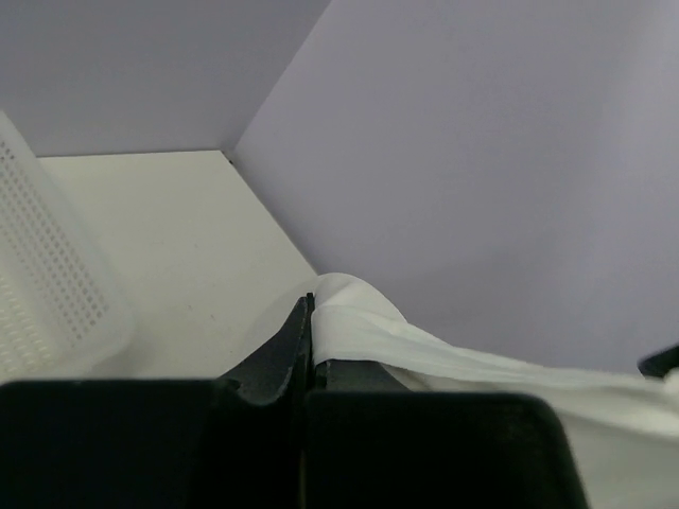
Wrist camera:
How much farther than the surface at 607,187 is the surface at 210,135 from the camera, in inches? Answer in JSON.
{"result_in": 9.0}
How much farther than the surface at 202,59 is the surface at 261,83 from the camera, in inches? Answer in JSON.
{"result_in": 5.7}
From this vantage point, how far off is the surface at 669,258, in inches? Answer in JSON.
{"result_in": 22.9}
